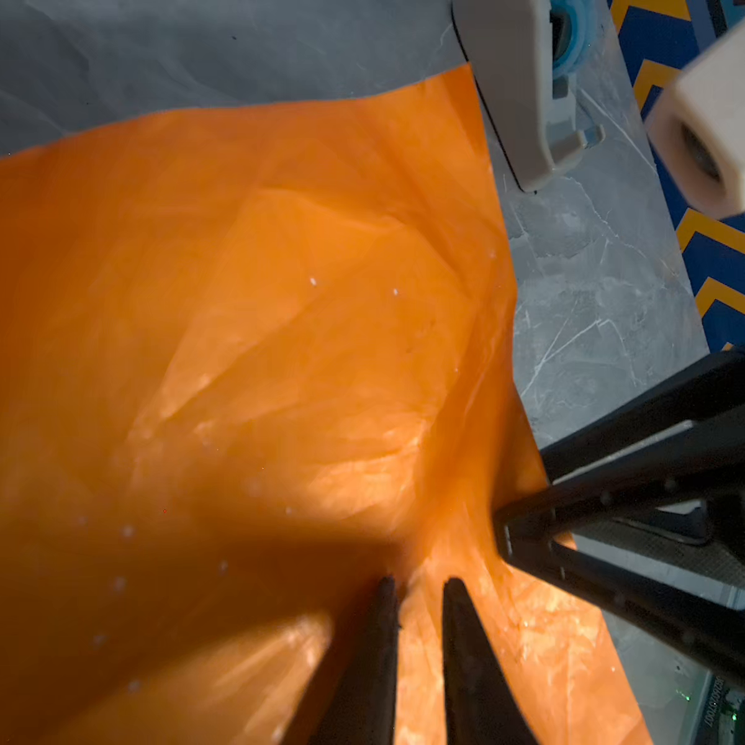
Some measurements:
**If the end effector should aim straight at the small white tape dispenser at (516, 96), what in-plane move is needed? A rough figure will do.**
Move the gripper 2 in right and 4 in up.

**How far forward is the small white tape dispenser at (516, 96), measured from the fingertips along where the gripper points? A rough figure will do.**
The small white tape dispenser at (516, 96) is 9 in ahead.

